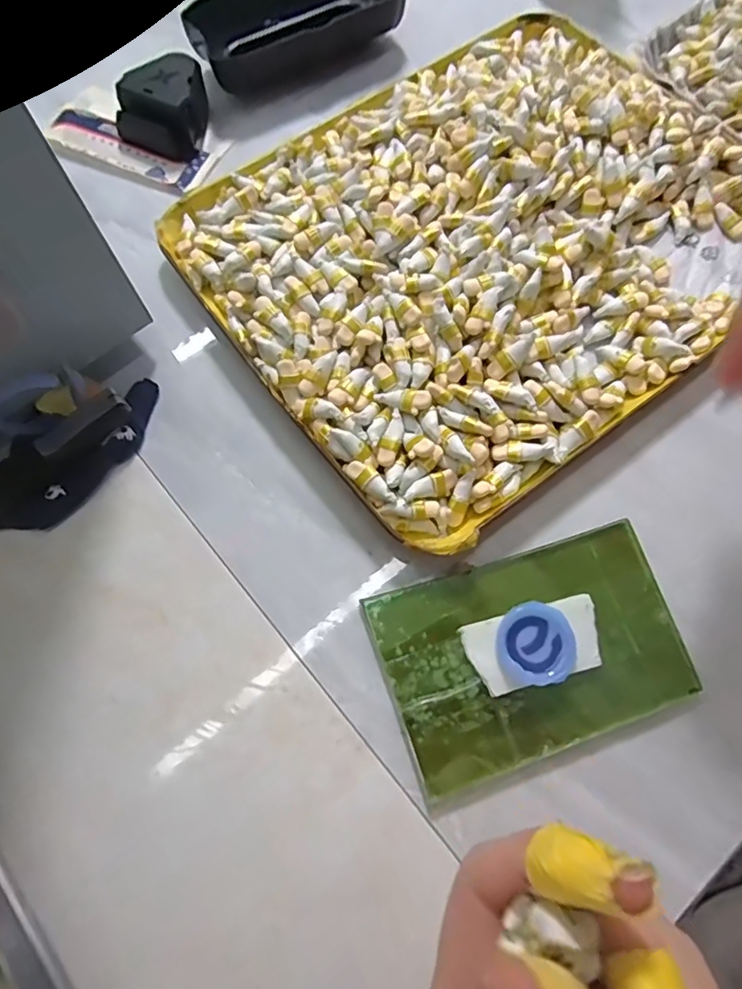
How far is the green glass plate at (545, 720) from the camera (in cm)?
19.2
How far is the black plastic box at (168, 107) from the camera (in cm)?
27.0
